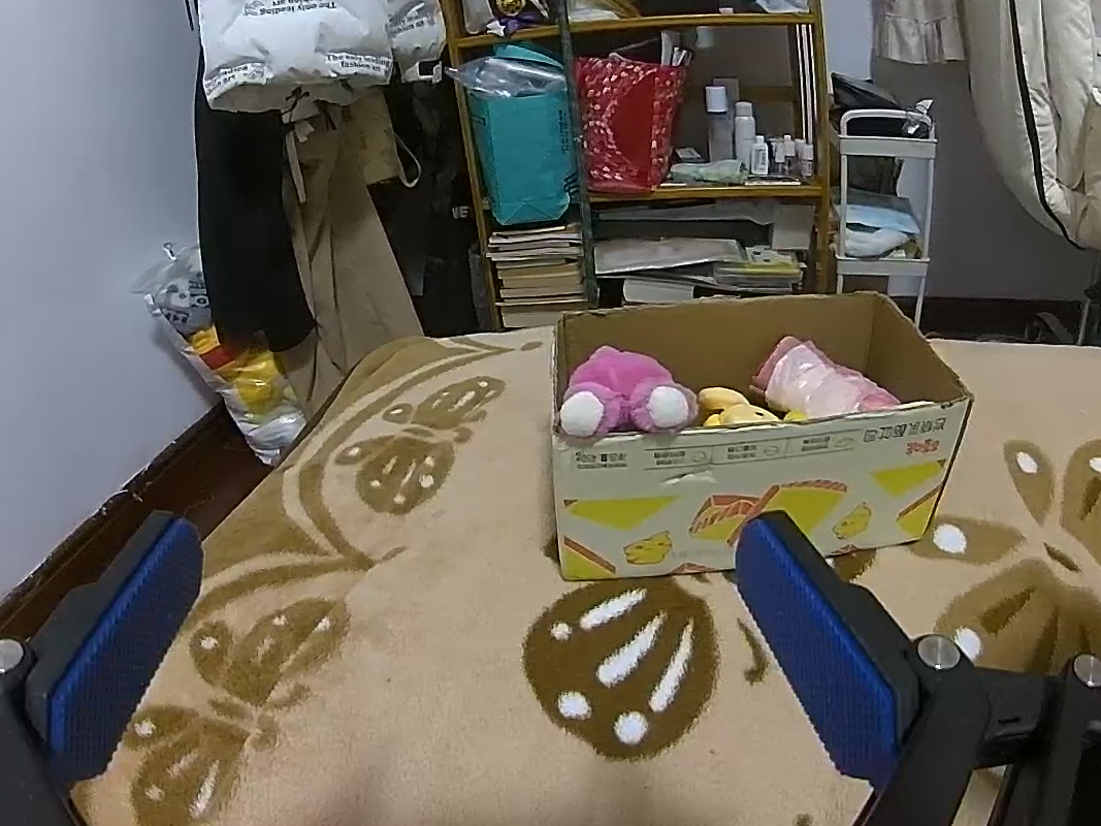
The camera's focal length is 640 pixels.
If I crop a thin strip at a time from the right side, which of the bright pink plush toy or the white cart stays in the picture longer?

the bright pink plush toy

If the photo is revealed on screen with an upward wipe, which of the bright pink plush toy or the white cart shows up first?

the bright pink plush toy

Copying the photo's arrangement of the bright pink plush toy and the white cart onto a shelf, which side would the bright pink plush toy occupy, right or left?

left

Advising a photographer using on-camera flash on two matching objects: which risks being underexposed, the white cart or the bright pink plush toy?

the white cart

